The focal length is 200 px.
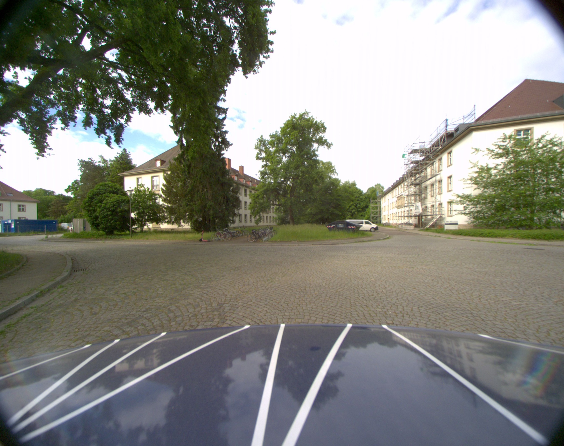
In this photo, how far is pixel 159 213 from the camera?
24.6 metres

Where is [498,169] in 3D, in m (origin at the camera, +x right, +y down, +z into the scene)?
(20.39, -5.29, 18.75)

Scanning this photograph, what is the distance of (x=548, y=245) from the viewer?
1252 centimetres

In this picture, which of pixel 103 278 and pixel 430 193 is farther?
pixel 430 193

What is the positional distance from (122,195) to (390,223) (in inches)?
2637

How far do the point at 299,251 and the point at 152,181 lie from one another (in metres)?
38.9

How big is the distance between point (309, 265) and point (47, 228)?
63.1m

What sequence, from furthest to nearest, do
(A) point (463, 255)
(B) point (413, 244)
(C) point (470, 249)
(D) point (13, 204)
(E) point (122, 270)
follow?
(D) point (13, 204) → (B) point (413, 244) → (C) point (470, 249) → (A) point (463, 255) → (E) point (122, 270)

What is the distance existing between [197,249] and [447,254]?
46.5 ft

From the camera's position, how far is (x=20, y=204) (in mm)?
59179

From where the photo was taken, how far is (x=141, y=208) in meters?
24.6

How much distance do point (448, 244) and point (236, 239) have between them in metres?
17.4

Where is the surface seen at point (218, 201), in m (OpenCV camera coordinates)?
(-7.58, -2.82, 23.22)

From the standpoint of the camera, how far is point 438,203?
31.4m

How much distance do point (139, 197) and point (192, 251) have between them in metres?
19.2

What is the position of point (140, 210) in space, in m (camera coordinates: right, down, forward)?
(-17.28, -1.74, 23.89)

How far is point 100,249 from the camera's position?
1424 centimetres

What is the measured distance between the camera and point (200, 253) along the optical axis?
11.2m

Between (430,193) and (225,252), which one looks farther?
(430,193)

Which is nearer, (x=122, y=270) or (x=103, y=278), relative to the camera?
(x=103, y=278)

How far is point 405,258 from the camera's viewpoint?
27.5 feet

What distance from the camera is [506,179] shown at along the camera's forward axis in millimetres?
18119

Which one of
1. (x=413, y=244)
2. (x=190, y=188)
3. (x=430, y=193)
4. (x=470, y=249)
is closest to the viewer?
(x=470, y=249)
